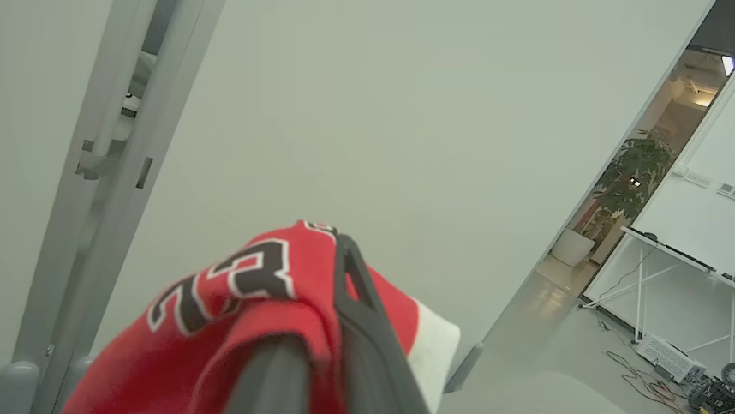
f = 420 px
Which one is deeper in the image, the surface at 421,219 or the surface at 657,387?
The surface at 657,387.

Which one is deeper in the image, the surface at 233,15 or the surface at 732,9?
The surface at 732,9.

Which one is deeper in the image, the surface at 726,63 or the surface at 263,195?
The surface at 726,63.

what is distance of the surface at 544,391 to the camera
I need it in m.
0.737 metres.

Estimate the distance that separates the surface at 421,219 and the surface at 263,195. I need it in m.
0.316 metres.

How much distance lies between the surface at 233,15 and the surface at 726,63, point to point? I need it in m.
3.921 metres.

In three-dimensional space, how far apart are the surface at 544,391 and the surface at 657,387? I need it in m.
2.389 metres.

